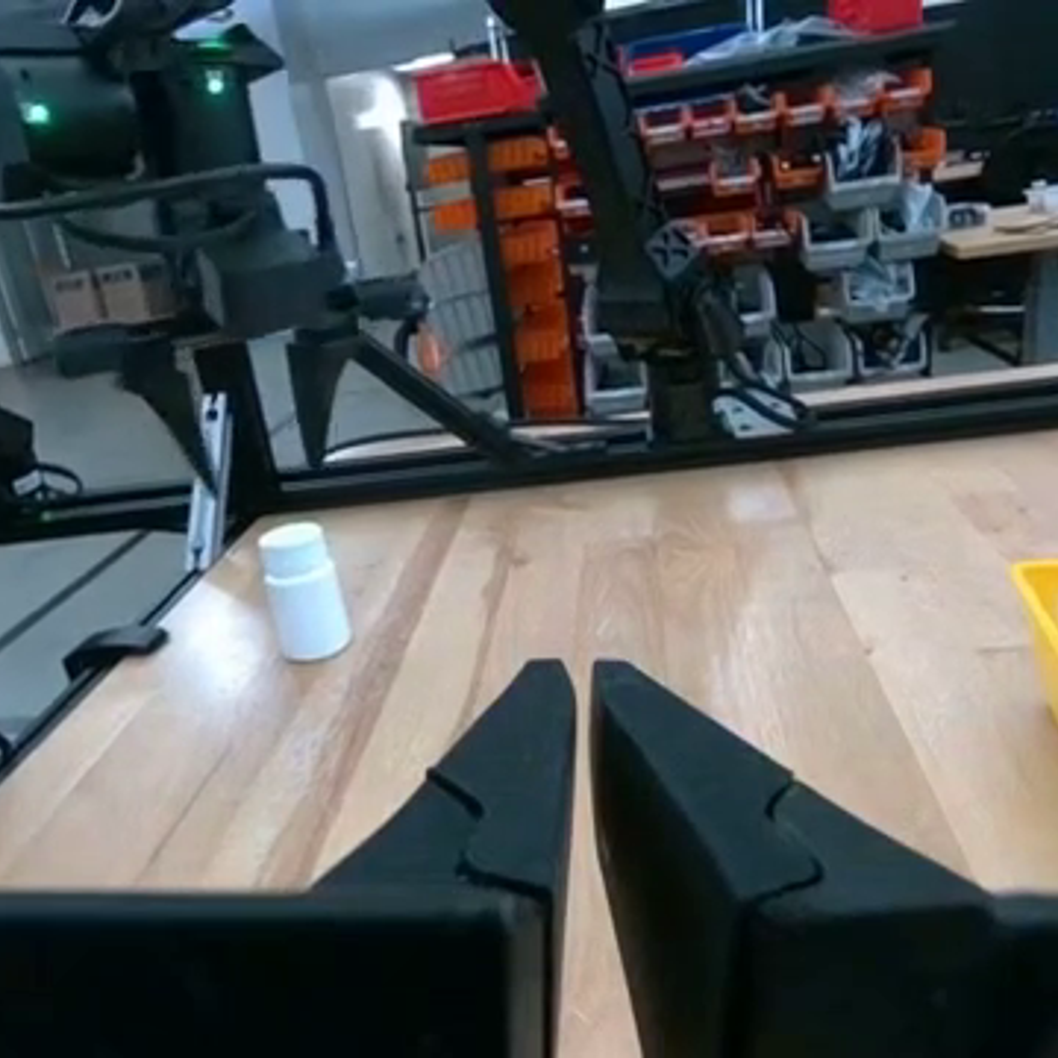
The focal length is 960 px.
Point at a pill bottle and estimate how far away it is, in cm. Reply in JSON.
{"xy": [295, 559], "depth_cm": 52.3}
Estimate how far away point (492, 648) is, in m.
0.522
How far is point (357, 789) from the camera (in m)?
0.417
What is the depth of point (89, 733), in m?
0.503
